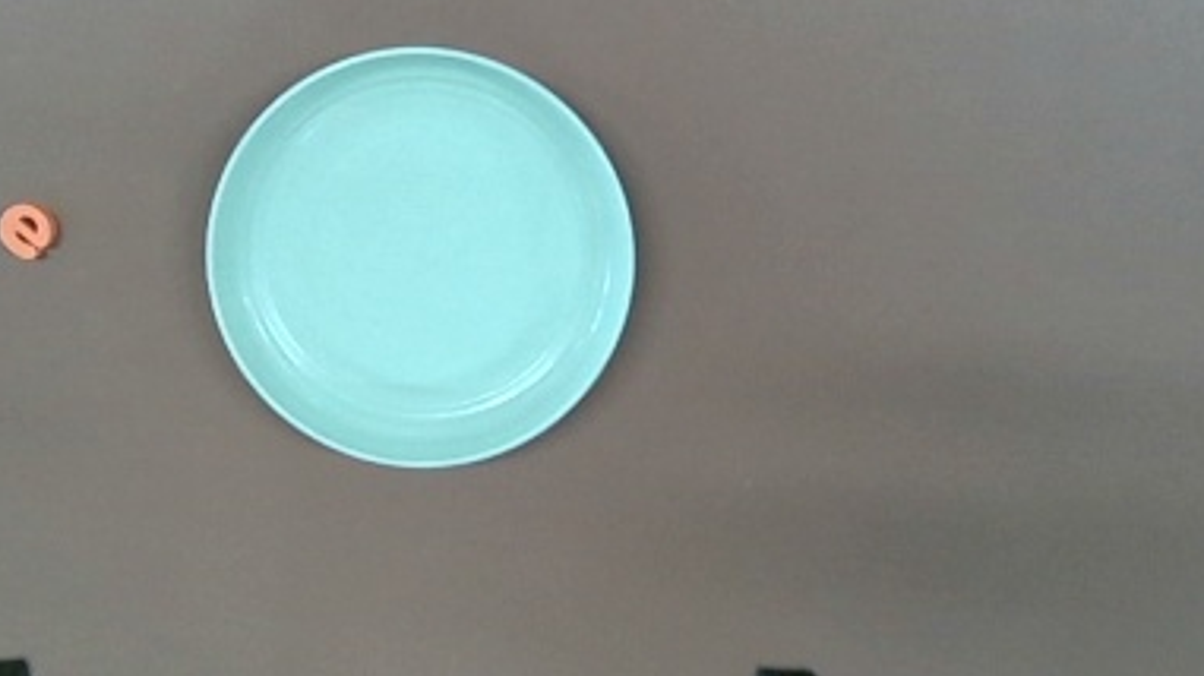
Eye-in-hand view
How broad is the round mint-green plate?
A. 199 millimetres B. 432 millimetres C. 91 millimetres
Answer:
A
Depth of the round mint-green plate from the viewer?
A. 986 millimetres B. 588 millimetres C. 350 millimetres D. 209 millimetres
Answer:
B
